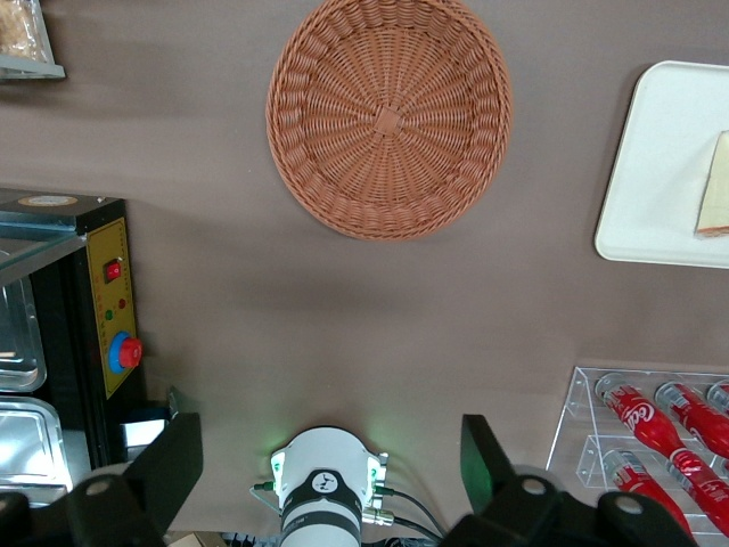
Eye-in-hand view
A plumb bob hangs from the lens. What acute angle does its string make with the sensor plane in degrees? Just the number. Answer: 70
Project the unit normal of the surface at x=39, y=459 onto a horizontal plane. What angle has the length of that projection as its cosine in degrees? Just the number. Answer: 89
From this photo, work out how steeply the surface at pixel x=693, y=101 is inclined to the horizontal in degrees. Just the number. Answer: 0
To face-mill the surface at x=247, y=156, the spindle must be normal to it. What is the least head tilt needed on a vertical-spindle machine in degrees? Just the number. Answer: 0
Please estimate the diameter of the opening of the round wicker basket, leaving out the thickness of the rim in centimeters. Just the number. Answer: 28
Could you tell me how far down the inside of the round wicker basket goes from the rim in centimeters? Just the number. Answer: 5
